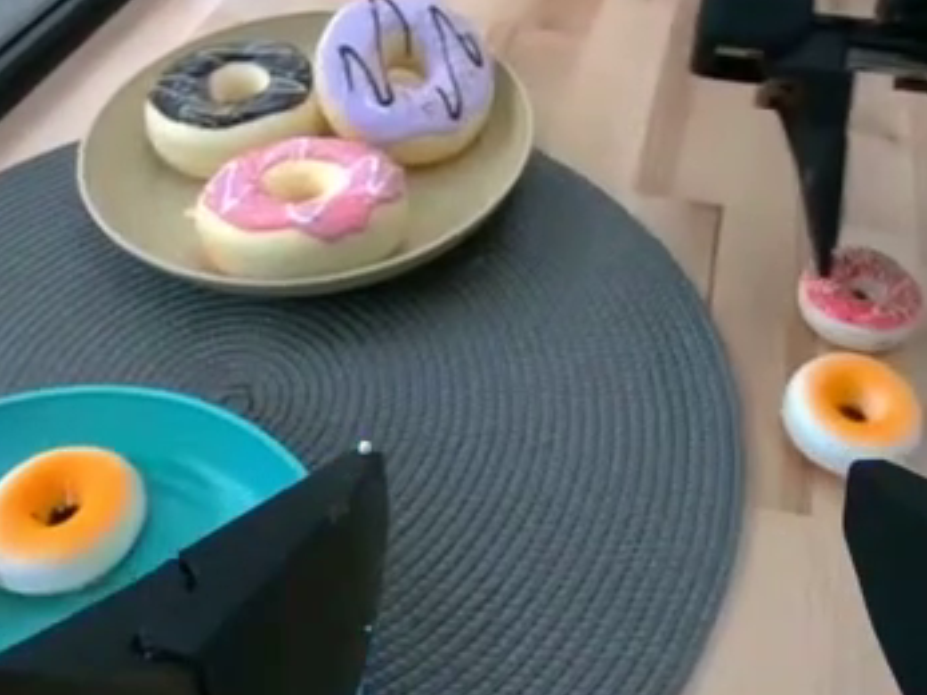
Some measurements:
Pushing the lilac donut at column 402, row 57 in a straight line until it touches the small pink sprinkled donut at column 858, row 306: which way does the lilac donut at column 402, row 57 travel in the camera's view, left or right? Answer in JSON. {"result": "right"}
Which side edge, right or left, would the beige plate at column 134, row 196 leave the frame through if it took the shortest horizontal path out? Answer in JSON. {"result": "left"}
If crop_x is updated from the small pink sprinkled donut at column 858, row 306's center x to the lilac donut at column 402, row 57's center x, does the crop move toward the right or left? Answer in JSON. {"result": "left"}
